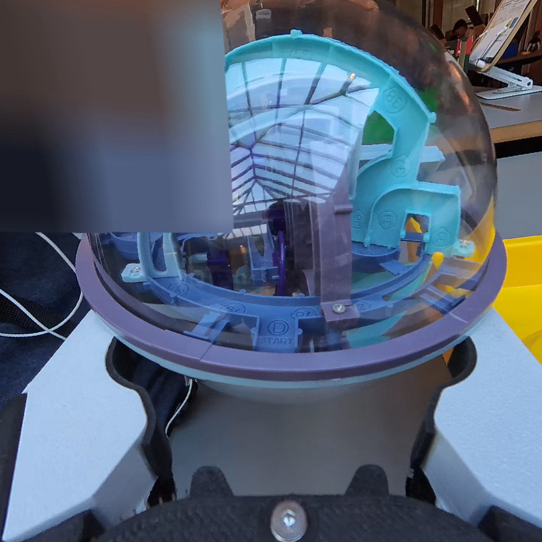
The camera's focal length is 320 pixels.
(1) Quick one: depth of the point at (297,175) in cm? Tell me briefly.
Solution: The depth is 9.1 cm.
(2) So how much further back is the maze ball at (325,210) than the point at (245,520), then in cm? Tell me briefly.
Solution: Just about 4.2 cm.
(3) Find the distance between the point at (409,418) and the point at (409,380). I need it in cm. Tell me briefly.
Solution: Estimated: 3.7 cm.
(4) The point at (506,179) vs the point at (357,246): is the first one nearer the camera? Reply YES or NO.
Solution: NO
